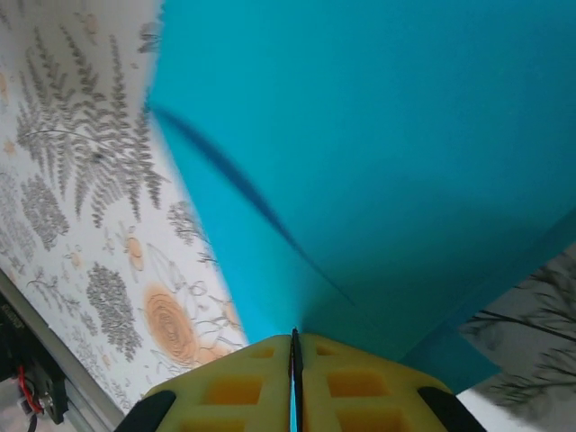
Are my finger tips less than 10 centimetres off from the teal paper near column 374, row 152? (Y/N) Y.
